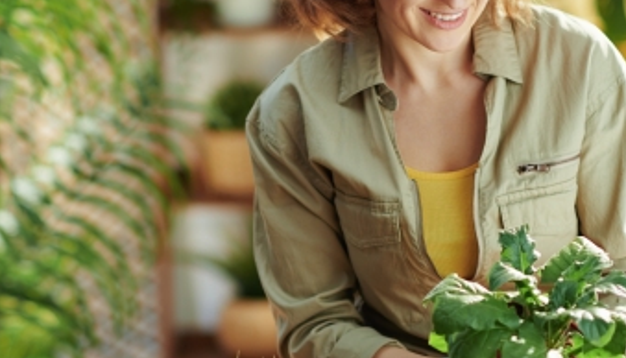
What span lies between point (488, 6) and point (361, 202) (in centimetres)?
28

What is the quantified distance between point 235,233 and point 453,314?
11.3 ft

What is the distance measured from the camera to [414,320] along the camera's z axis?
1.71m

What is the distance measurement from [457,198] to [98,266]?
1280 millimetres

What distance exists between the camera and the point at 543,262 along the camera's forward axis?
1.63 metres

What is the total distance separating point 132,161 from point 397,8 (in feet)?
8.48

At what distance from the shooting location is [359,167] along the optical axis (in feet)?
5.50

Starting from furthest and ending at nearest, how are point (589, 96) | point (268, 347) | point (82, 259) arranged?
point (268, 347), point (82, 259), point (589, 96)

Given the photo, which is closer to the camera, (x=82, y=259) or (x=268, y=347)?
(x=82, y=259)

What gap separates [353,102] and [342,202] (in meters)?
0.12

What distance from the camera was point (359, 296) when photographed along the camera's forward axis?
5.79ft

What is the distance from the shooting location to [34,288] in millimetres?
2930

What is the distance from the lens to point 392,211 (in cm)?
166

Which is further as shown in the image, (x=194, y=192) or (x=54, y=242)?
(x=194, y=192)

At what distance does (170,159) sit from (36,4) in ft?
5.65

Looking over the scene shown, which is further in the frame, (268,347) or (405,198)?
(268,347)

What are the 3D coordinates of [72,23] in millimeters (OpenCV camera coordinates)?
(-437, -285, 2683)

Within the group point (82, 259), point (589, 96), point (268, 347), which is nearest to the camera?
point (589, 96)

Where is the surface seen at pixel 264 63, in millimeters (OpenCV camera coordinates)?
(-151, -364, 4595)

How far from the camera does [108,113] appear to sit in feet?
9.87

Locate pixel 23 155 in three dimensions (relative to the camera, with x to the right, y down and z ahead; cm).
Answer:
(-87, -7, 443)

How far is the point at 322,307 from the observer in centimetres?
169

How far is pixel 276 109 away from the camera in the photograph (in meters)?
1.72
